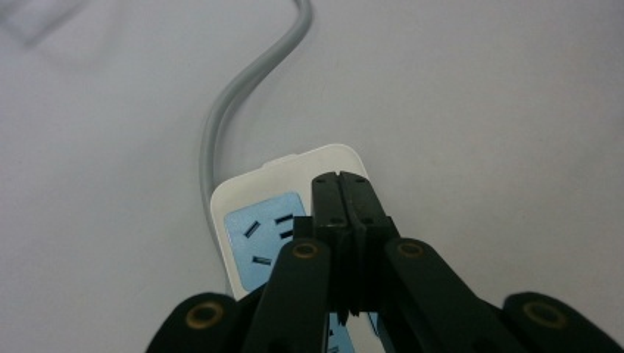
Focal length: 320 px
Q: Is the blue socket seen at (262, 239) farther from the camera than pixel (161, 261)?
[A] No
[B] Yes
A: A
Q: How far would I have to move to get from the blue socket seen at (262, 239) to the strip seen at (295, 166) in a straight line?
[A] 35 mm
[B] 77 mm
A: A
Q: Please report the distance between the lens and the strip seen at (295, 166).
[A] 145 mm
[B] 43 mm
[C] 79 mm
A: A
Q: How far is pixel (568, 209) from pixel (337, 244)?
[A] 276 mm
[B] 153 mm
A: B
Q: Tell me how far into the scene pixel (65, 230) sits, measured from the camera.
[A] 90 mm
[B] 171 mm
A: B
